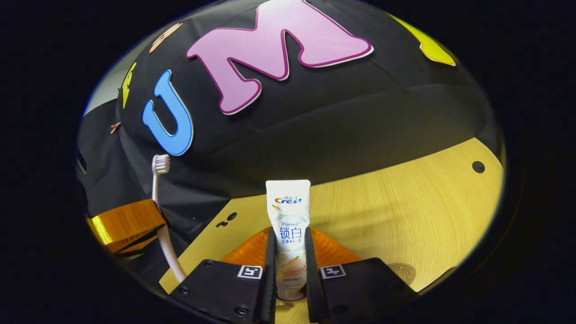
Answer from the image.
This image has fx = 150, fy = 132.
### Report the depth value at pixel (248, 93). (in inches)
Roughly 11 inches.

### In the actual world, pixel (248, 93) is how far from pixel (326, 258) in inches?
Roughly 13 inches.

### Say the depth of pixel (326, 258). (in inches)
Roughly 3 inches.

